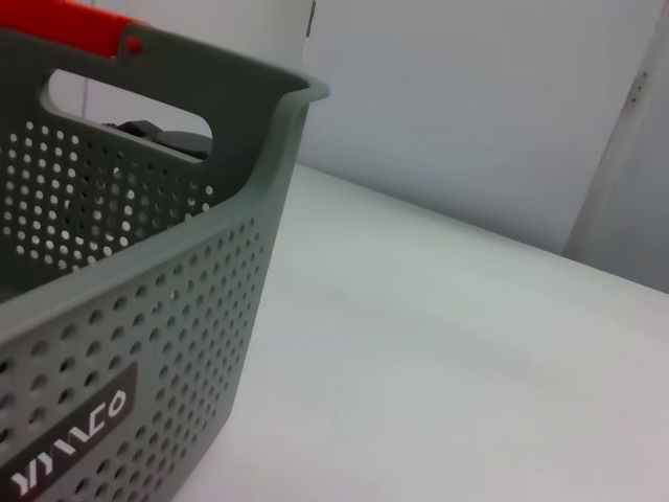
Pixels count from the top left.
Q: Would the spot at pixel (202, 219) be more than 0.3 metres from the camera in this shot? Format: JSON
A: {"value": false}
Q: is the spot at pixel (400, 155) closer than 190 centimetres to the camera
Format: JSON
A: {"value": true}
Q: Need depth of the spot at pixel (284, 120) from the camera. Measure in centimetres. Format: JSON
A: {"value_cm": 24.4}
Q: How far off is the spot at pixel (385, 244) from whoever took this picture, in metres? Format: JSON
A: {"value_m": 0.661}
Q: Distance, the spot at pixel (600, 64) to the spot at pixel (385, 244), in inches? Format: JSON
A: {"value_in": 12.4}
